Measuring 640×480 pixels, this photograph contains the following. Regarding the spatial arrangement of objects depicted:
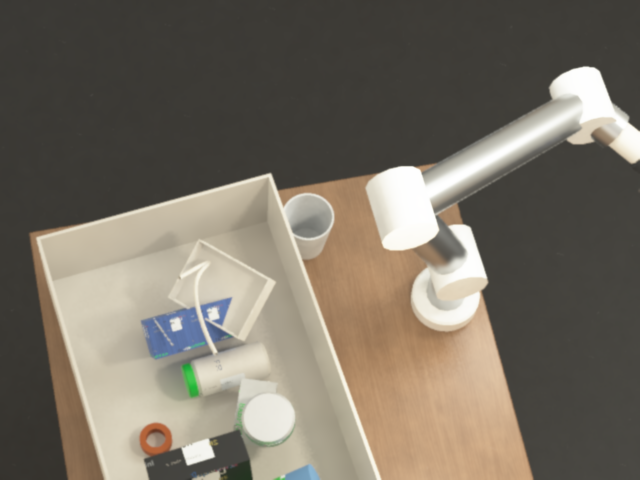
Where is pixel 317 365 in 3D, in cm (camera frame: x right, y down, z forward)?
(-0.4, 21.1, 293.9)

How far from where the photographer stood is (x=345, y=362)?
9.668ft

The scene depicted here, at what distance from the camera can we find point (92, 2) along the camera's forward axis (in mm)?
4101

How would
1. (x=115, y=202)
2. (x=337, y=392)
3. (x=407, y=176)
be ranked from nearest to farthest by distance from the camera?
(x=407, y=176)
(x=337, y=392)
(x=115, y=202)

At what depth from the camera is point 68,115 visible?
13.015ft

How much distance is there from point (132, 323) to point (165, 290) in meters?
0.082

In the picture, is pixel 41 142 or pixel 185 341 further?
pixel 41 142

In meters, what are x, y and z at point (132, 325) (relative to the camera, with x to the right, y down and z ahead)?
(-0.318, 0.145, 2.957)

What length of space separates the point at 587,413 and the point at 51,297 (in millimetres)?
1288

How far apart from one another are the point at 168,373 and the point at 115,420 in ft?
0.391

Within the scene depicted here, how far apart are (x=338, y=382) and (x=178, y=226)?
15.95 inches

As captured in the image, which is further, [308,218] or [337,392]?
[308,218]

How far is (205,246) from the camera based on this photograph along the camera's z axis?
2.908 m

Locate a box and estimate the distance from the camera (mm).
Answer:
(185,329), 2849 mm

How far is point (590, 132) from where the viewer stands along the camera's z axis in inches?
113.34

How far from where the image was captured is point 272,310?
9.775ft

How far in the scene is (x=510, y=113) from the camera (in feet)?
13.180

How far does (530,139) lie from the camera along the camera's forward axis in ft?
9.058
